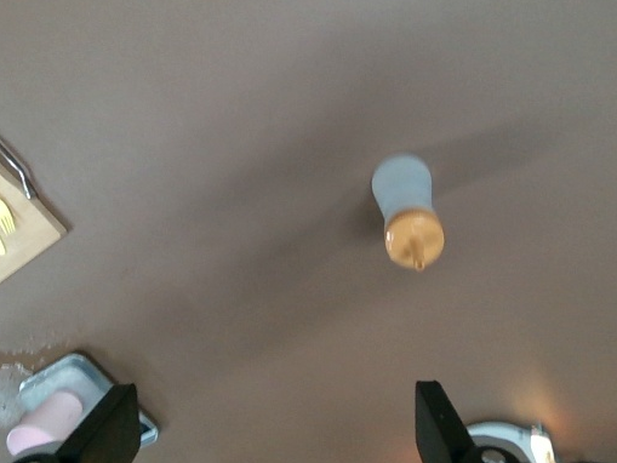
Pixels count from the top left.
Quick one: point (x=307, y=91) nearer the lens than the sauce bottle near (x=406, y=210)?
Nope.
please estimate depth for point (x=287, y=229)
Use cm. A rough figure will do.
Approx. 61cm.
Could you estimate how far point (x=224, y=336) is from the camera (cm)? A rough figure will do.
Approx. 70cm.
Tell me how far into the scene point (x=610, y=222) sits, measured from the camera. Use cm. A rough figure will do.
Approx. 56cm.
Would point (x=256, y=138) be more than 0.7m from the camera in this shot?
Nope.
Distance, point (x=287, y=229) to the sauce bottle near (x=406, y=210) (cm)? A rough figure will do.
Approx. 21cm.
